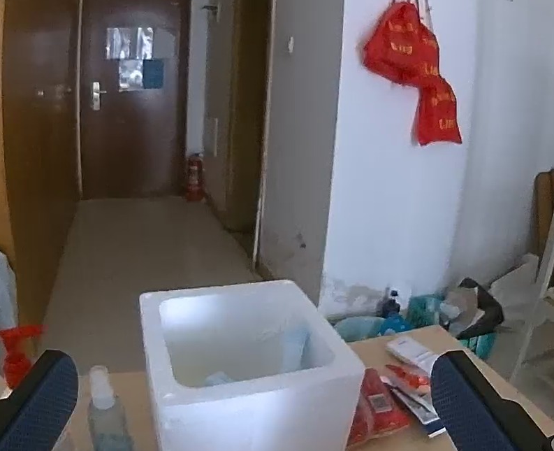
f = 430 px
Give me the depth of the red soft packet seen at (x=380, y=410). In m, please. Leave out the unit.
0.46
Tell me which of the spot at (x=445, y=153) and the white foam box seen at (x=250, y=442) sits nearer to the lens.
white foam box seen at (x=250, y=442)
Checking: how far is the red soft packet seen at (x=380, y=410) from the red spray bottle seen at (x=15, y=355) in m? Leave out the unit.
0.39
How far back from the spot at (x=50, y=395) is the blue liquid bottle seen at (x=110, y=425) along the optical axis in m? Leave out the unit.
0.28
Compute the depth of the red spray bottle seen at (x=15, y=355) in camera coordinates. In m, please. Leave out the unit.
0.28
distance camera the spot at (x=411, y=321)
In m, please. Leave out the unit.
2.00
